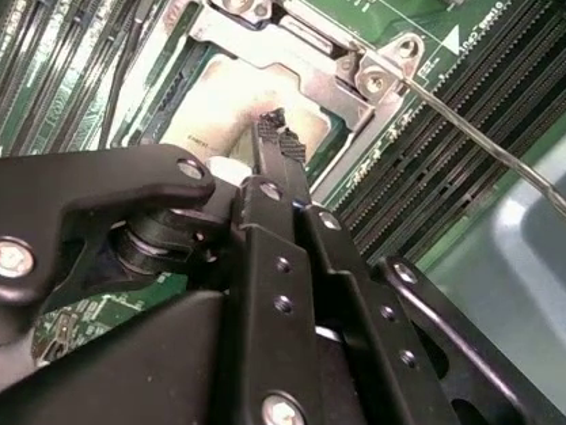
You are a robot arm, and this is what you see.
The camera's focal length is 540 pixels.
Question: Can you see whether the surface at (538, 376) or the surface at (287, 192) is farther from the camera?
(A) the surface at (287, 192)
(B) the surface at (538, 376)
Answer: (B)

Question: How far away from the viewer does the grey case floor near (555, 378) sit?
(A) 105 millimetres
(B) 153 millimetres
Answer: (B)

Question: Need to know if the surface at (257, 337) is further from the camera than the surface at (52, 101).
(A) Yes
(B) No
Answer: (B)

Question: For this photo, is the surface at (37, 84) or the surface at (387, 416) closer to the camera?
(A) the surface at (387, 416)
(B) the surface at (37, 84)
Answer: (A)

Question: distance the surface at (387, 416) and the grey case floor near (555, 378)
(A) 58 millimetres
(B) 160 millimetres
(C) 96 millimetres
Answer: (C)

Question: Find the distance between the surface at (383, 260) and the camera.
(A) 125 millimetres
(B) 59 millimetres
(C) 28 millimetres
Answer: (A)

